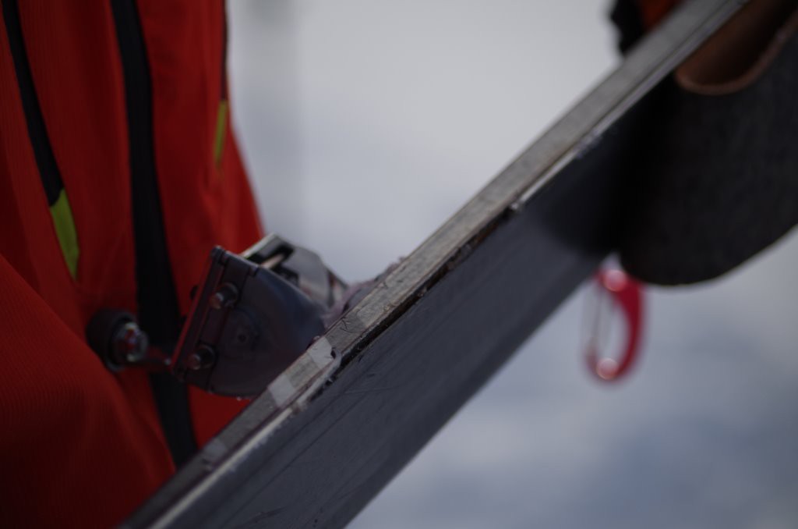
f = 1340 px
What's the distance from my viewpoint to the metal ski binding at (255, 317) in cm? Digits only.
58.8
Calculate the distance from the spot at pixel (53, 345) to the metal ski binding at (255, 317). [cm] Digits only.
8.7
Length of the straight line joining the spot at pixel (144, 38) and the spot at pixel (98, 223) in cm? Digits only.
8.9
Is the separation between the spot at pixel (168, 15) and the camera under 30 cm?
no
In this picture, how far from the camera is the spot at pixel (98, 223) in cm? Digits only.
61.5
What is the depth value of the spot at pixel (53, 345) in cm? Digits only.
55.5
I'd like the distance from the camera to the spot at pixel (144, 38). [cm] Digits only.
62.3
